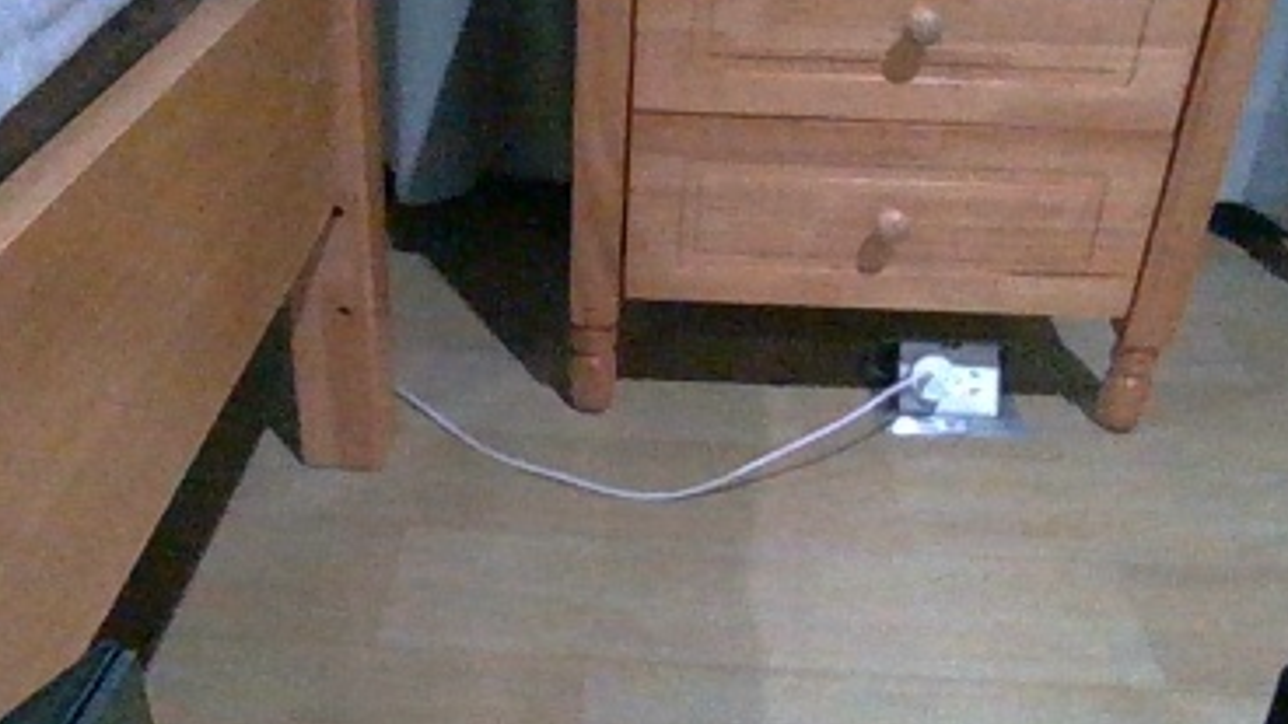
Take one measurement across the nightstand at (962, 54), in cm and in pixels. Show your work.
Physical size ≈ 44.0 cm
Opposite edges: (578, 40), (1249, 66)
Apparent size = √((1249 - 578)² + (66 - 40)²) = 672 px
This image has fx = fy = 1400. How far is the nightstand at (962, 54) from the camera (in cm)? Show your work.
Distance = focal length × physical size / apparent size = 1400 × 44.0 / 672 = 91.7 cm
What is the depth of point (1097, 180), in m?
0.950
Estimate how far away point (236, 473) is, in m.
1.019
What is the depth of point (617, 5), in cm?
90.9
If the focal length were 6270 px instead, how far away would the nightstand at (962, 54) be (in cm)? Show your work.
Distance = focal length × physical size / apparent size = 6270 × 44.0 / 672 = 410.5 cm
